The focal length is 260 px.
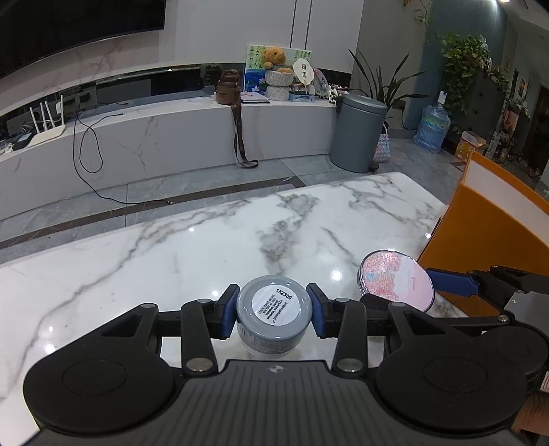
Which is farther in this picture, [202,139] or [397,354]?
[202,139]

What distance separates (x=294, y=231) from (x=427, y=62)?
232.0 cm

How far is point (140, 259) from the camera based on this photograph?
0.753ft

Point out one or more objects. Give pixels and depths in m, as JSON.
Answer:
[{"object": "marble table", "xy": [206, 247], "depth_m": 0.252}, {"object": "grey bin", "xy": [359, 132], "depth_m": 1.183}, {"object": "small grey jar", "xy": [273, 319], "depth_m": 0.117}, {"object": "brown bag", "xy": [228, 87], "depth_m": 1.010}, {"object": "orange box", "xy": [491, 237], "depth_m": 0.166}]

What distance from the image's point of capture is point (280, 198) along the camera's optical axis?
0.33 m

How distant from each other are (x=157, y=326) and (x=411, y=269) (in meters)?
0.19

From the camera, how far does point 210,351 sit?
0.07 metres

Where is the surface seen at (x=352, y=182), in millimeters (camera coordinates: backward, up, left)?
(-387, 74, -123)

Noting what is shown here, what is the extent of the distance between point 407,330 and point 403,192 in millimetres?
368

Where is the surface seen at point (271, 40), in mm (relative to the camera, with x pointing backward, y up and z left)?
(-1105, 1018, 17)

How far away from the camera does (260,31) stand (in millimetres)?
1049

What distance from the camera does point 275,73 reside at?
1.11 meters

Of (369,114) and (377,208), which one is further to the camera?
(369,114)

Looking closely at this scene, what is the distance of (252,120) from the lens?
1.13 meters

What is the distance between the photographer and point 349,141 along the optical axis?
1.24 meters

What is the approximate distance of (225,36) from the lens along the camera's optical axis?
1.00 m

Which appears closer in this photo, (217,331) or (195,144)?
(217,331)

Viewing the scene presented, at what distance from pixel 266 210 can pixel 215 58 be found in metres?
1.18
